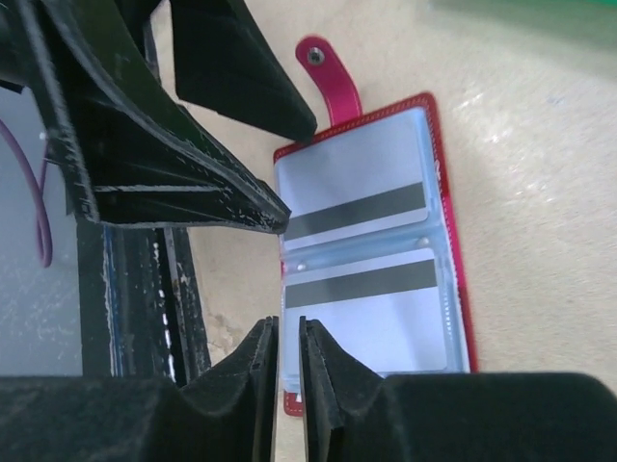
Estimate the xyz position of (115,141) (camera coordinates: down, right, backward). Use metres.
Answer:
(-0.033, -0.071, -0.152)

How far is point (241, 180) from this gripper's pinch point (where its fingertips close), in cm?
5.5

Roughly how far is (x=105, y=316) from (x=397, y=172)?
0.890 feet

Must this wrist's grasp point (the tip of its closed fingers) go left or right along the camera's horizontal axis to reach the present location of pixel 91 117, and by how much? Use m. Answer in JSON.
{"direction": "left", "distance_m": 0.065}

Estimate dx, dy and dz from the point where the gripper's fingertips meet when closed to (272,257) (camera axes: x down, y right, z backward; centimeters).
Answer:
(-1.2, -1.6, -11.4)

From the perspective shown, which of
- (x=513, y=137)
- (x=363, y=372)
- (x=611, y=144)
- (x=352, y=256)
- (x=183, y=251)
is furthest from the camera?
(x=183, y=251)

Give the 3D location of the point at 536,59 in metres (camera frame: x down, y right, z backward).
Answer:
(-0.078, 0.104, -0.193)

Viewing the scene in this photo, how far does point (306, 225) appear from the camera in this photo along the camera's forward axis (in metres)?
0.237

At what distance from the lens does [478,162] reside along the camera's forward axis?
0.199 metres

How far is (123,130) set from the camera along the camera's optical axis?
0.149m

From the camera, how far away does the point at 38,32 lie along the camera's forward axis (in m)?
0.106

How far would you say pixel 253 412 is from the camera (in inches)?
2.76

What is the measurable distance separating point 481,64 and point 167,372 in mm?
273

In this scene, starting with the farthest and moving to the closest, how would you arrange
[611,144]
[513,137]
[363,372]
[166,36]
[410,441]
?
[166,36], [513,137], [611,144], [363,372], [410,441]

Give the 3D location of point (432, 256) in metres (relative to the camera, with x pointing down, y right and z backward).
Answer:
(0.012, 0.056, -0.192)

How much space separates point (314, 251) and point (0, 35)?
0.163 metres

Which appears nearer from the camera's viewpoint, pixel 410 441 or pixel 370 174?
pixel 410 441

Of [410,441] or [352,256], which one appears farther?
[352,256]

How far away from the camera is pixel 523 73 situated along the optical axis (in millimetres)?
195

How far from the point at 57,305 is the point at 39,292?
4.6 centimetres

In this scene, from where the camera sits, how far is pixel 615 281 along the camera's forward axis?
16.1 cm

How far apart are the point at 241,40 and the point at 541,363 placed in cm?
18.6

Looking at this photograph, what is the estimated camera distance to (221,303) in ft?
0.918

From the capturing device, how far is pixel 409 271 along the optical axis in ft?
0.645

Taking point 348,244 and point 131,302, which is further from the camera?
point 131,302

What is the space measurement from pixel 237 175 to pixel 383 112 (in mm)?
104

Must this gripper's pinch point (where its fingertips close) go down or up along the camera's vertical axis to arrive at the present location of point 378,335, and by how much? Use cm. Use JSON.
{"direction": "down", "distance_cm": 2.1}
